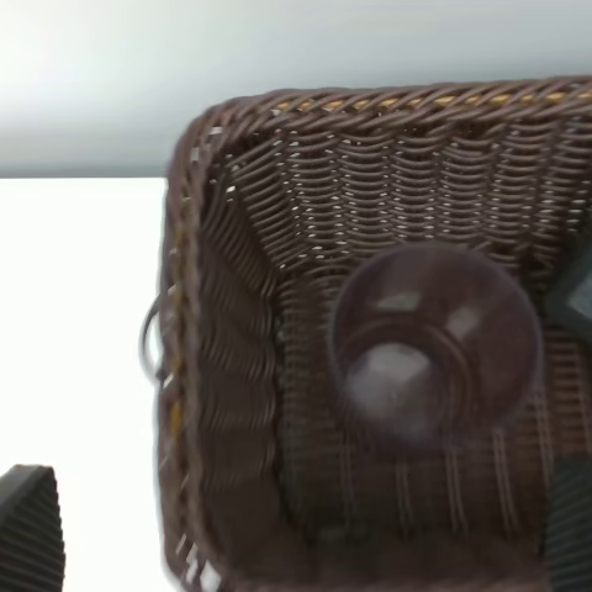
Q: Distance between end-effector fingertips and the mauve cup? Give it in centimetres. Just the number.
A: 20.6
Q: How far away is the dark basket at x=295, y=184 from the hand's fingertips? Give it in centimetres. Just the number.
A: 19.7
